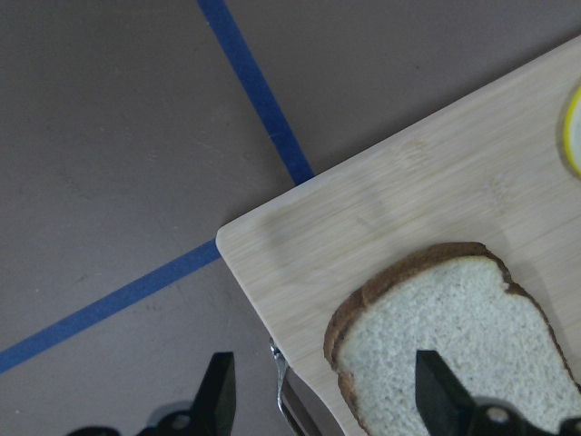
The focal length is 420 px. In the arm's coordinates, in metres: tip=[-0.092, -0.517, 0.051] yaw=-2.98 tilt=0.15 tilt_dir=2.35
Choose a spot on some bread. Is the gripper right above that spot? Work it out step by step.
Bread: pixel (450, 300)
Spot straight below the gripper: (310, 322)
Gap right in the image ~ 0.061 m
Gap up in the image ~ 0.013 m
Image right, in the arm's axes = (cos(yaw), sin(yaw)) = (cos(-2.98), sin(-2.98)) = (-0.987, -0.161)
Image up, in the arm's axes = (-sin(yaw), cos(yaw)) = (0.161, -0.987)
Move = gap right * image right + gap up * image up = 0.061 * (-0.987, -0.161) + 0.013 * (0.161, -0.987) = (-0.058, -0.023) m
Target = tip + move = (-0.092, -0.517) + (-0.058, -0.023) = (-0.150, -0.540) m
Length of the move = sqrt((-0.058)**2 + (-0.023)**2) = 0.062 m
Lined up (within 0.02 m)? 0.062 >= 0.02, so no
